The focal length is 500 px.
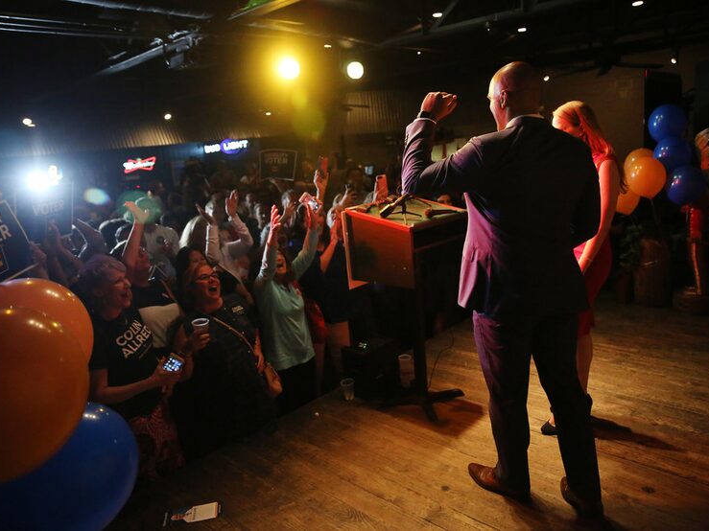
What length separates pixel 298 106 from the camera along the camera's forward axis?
935 centimetres

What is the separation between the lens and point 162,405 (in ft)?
8.69

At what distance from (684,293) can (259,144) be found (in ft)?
35.3

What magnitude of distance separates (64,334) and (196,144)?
488 inches

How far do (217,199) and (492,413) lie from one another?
12.3ft

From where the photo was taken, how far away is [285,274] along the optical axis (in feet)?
10.8

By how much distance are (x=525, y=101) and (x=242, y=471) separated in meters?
2.27

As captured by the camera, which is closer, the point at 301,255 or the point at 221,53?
the point at 301,255

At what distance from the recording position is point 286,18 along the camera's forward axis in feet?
21.8

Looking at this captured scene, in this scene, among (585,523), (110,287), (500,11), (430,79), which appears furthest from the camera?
(430,79)

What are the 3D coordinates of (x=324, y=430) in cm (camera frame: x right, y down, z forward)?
(-18, 99, 300)

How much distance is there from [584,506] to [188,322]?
2.08 metres

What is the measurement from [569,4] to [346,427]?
4954 millimetres

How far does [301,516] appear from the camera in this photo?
7.50 ft

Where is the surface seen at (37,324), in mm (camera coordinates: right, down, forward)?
(-828, 154, 1340)

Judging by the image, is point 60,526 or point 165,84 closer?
point 60,526

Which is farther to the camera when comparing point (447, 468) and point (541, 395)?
point (541, 395)

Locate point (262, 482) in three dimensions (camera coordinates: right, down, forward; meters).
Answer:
(-0.47, 1.11, 2.57)

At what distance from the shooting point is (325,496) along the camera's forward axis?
240 centimetres

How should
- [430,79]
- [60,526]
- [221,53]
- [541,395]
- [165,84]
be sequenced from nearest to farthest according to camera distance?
1. [60,526]
2. [541,395]
3. [221,53]
4. [165,84]
5. [430,79]

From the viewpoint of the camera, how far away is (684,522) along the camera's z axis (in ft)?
6.50

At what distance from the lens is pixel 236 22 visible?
4.93 metres

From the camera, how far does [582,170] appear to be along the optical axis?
1.85m
